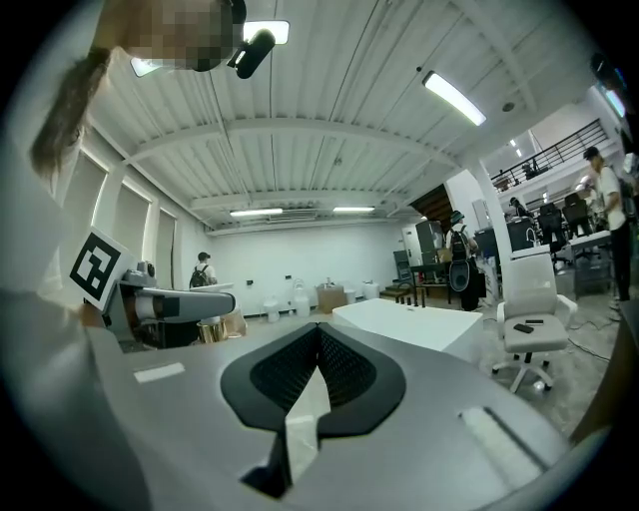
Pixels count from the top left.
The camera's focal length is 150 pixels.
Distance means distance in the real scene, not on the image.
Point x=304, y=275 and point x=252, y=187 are 9 ft apart.
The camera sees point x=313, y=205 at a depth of 13 ft.
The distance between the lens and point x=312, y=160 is 7 ft.
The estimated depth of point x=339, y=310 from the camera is 6 ft.
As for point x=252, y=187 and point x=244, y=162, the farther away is point x=252, y=187.
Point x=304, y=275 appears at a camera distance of 14 ft.
